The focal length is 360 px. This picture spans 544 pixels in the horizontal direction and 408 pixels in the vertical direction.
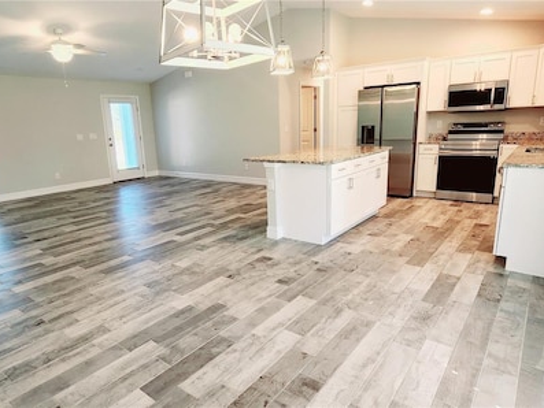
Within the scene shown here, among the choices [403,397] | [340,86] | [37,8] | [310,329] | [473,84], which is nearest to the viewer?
[403,397]

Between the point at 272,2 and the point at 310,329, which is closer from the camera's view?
the point at 310,329

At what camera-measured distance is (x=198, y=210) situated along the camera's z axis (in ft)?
17.5

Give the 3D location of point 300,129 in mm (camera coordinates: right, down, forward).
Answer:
(541, -1465, 7211)

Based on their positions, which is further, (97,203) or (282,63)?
(97,203)

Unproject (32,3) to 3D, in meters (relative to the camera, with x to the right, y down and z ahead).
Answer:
(-2.78, -2.32, 4.05)

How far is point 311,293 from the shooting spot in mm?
2667

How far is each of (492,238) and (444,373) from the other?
2458mm

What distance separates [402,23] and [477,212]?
131 inches

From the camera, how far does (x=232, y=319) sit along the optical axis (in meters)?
2.34

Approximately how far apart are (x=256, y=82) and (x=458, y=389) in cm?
617

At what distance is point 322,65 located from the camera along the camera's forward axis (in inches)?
153

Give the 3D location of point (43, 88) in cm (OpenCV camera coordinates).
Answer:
(-435, -219, 666)

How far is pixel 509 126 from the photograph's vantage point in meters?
5.55

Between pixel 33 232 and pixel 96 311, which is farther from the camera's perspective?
pixel 33 232

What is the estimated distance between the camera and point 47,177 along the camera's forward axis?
6932 mm

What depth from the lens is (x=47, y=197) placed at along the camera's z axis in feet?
21.6

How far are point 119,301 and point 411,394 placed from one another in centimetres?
196

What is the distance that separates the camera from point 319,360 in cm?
193

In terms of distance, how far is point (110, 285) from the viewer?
2853 millimetres

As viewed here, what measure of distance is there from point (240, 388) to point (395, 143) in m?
4.93

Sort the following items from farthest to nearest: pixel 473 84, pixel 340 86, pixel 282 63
pixel 340 86 → pixel 473 84 → pixel 282 63

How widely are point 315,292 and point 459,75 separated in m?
4.37
